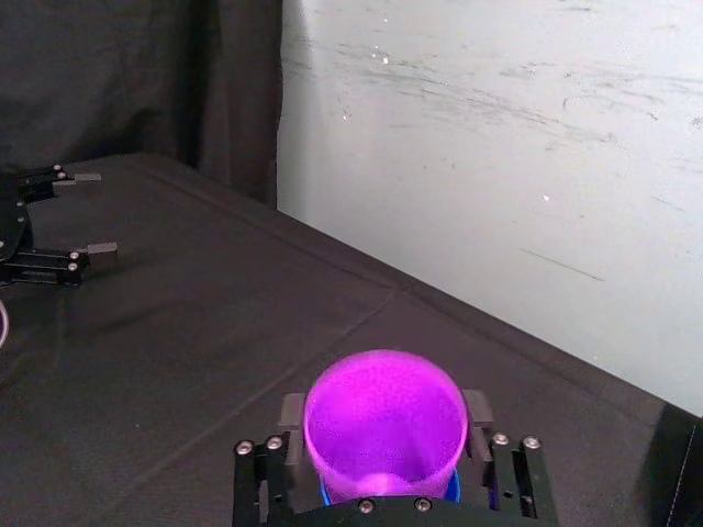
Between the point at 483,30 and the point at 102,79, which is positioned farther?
the point at 102,79

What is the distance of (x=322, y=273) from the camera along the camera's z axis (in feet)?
1.57

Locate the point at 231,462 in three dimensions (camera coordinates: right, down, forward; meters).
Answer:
(-0.081, 0.126, 0.281)

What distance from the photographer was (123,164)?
0.71m

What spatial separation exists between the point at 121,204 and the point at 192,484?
17.55 inches

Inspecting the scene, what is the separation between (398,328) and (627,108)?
1.281ft

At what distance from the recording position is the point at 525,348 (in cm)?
39.6

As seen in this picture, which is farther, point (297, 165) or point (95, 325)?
point (297, 165)

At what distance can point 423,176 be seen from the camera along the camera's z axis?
74.1cm

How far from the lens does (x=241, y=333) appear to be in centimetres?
38.8

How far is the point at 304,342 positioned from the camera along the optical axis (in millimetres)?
386

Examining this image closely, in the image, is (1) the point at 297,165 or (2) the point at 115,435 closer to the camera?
(2) the point at 115,435

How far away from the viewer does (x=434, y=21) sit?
63.3 cm

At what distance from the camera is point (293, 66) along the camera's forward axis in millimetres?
856

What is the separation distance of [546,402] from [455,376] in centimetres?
7.4

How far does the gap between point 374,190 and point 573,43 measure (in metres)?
0.40

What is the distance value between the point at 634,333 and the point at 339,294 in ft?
1.41

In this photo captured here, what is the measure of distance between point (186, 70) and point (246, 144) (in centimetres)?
16.0

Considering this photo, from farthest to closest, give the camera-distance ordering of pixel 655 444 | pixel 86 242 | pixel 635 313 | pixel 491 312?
pixel 491 312, pixel 635 313, pixel 86 242, pixel 655 444

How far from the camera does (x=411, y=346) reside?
0.39 m

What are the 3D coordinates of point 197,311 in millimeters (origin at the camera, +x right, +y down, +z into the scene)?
(-150, 39, 410)

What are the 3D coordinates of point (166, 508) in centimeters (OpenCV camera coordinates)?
(-11.2, 14.1, 25.3)

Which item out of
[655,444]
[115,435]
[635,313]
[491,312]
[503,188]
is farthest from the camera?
[491,312]
